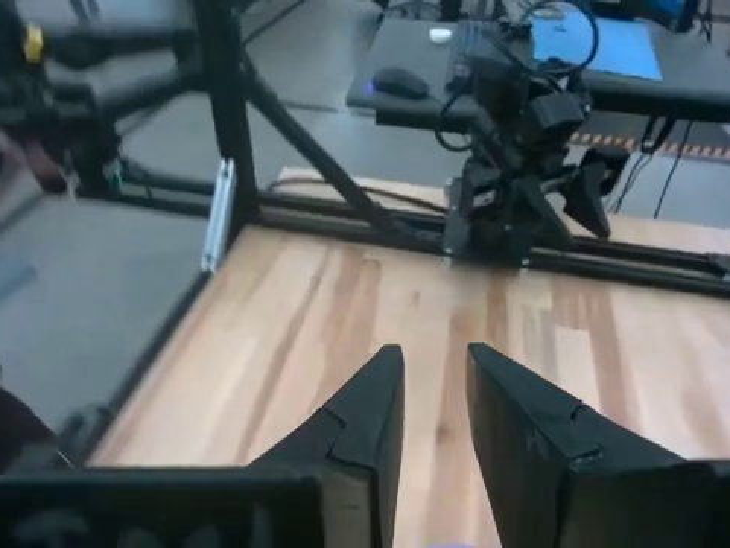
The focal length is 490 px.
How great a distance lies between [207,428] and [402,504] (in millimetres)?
208

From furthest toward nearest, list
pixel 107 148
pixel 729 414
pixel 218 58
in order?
pixel 107 148 → pixel 218 58 → pixel 729 414

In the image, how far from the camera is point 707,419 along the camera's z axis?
1.700ft

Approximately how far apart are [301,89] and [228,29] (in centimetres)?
289.8

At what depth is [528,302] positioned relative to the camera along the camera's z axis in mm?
649

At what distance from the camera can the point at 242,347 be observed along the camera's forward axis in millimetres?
585

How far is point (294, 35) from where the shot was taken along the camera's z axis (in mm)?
4144

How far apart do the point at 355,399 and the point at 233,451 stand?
0.453m

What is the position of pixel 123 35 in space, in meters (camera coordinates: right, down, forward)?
(-0.333, -0.329, 0.697)

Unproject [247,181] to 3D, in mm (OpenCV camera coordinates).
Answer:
(-168, -132, 719)

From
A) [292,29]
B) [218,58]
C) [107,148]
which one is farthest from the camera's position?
[292,29]

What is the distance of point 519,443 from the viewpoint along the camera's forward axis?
0.080 meters

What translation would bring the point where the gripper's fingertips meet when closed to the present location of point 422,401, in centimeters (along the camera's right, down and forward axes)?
(4.7, 11.8, 42.4)

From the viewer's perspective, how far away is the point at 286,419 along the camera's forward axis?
20.25 inches

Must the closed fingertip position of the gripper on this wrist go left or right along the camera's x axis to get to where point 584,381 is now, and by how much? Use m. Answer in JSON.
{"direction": "right", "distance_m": 0.237}

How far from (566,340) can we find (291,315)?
0.344 metres

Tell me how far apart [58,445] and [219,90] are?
17.09 inches

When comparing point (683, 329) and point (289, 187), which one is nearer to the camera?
point (683, 329)

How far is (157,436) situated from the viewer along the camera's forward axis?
49.8 centimetres

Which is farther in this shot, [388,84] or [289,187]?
[388,84]

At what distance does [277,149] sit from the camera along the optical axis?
786 mm

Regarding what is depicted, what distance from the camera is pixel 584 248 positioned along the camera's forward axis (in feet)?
2.356

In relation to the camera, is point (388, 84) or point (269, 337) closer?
point (269, 337)

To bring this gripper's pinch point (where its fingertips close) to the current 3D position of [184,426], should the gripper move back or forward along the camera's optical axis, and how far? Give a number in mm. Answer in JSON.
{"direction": "forward", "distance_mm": 397}

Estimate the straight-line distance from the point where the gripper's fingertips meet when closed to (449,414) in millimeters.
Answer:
440

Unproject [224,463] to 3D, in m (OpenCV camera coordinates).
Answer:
(-0.134, 0.181, 0.477)

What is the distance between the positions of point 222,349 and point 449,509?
30.6 cm
